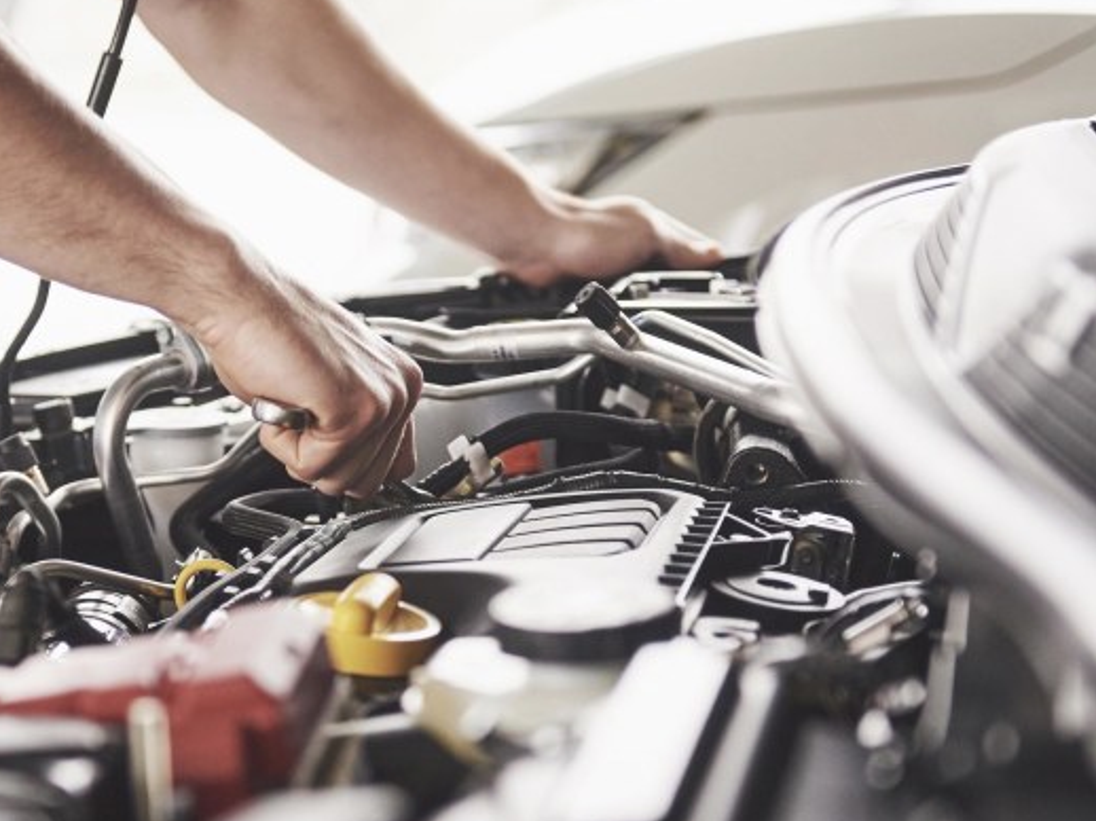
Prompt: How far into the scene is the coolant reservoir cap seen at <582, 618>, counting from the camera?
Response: About 40.2 inches

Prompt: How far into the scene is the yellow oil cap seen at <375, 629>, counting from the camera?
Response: About 43.3 inches

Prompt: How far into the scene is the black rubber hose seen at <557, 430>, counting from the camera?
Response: About 60.8 inches

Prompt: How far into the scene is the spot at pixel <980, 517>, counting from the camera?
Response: About 33.3 inches

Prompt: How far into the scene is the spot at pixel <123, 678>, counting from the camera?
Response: About 37.1 inches

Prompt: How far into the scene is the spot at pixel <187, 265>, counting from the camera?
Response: About 53.9 inches

